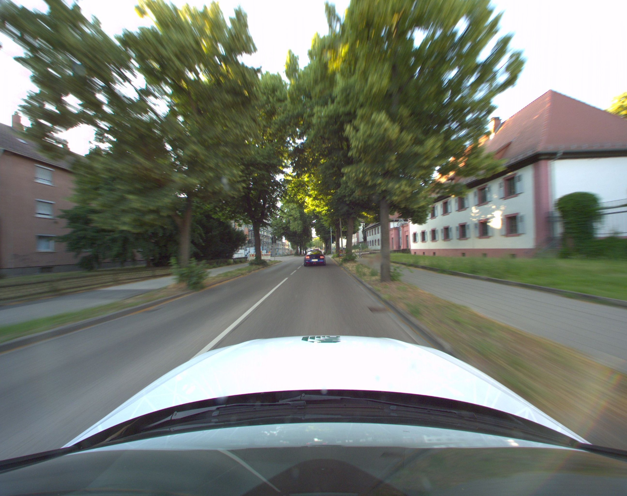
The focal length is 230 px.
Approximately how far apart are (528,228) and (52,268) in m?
37.7

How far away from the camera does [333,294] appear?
26.0 ft

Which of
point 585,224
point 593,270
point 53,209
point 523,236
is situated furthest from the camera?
point 53,209

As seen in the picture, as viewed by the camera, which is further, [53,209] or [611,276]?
[53,209]

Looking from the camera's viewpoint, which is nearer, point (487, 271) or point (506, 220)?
point (487, 271)

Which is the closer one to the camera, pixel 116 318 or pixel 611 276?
pixel 116 318

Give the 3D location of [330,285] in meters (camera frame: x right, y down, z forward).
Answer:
(0.54, 1.63, 10.00)

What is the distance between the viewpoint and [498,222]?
64.1 ft

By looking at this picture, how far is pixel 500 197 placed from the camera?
62.9 feet

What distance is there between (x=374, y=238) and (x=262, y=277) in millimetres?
52475

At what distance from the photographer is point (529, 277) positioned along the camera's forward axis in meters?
8.36

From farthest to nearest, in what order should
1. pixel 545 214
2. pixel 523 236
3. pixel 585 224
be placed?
pixel 523 236 → pixel 545 214 → pixel 585 224

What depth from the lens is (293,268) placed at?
20.1 meters

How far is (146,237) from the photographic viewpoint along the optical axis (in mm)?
18277

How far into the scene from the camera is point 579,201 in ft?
43.4

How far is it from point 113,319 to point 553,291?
37.0 ft

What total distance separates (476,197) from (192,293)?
24.5 metres

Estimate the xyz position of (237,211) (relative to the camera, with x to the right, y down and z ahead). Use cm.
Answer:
(-681, -298, 1993)

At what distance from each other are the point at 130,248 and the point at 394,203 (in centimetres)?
1918

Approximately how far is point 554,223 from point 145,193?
23.2m

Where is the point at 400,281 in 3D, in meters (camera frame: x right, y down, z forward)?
(3.40, 1.39, 9.60)

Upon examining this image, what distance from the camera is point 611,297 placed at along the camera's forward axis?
5278 millimetres

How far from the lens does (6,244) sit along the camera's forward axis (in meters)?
16.8
